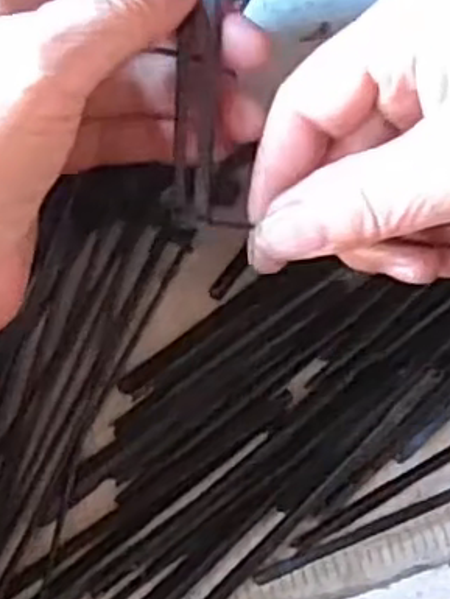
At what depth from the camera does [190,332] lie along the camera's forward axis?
0.275 metres

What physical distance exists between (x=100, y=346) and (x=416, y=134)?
110mm

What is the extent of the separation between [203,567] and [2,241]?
0.109 metres

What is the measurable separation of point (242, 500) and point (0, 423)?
0.070 m

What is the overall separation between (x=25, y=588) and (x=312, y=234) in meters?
0.122

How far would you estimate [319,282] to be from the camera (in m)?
0.273

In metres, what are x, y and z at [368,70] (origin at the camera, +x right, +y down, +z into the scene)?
(0.033, -0.053, 0.218)

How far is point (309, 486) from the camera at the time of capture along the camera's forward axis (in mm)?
264

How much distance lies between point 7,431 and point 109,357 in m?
0.035

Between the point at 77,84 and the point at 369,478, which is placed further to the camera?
the point at 369,478

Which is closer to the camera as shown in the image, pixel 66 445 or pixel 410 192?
pixel 410 192

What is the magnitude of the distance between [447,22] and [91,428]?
0.143m

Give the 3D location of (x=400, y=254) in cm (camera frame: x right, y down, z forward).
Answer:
(4.3, -1.1, 23.1)

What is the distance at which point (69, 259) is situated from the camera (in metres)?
0.276

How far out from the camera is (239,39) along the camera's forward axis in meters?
0.231

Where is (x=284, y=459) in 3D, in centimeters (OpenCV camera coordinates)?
(1.7, 4.5, 26.5)

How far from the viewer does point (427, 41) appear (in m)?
0.210

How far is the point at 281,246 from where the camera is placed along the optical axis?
0.754ft

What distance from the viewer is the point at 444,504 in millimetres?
269

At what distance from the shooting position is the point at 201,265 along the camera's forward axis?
278 mm
